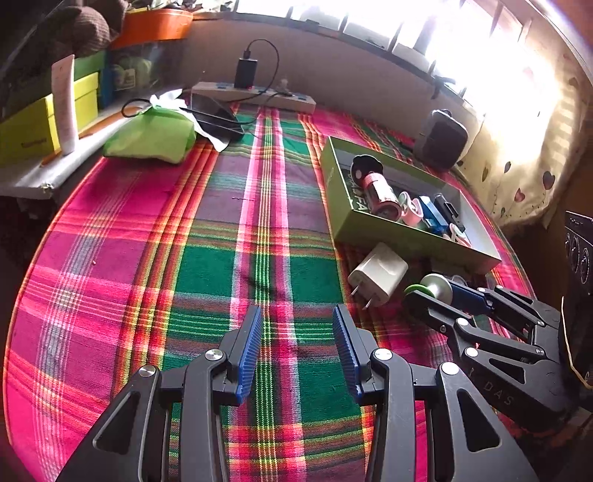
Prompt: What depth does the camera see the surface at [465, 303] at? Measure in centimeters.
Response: About 14.0 cm.

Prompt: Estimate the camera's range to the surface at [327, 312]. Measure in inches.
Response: It's about 5.8 in away.

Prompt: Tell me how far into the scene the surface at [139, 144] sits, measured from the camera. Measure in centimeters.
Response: 16.6 cm or so.

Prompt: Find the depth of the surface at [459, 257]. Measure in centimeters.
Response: That's 19.9 cm.

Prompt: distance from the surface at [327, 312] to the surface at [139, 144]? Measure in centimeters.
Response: Looks like 22.7 cm.

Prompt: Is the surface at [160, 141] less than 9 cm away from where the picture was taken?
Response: no

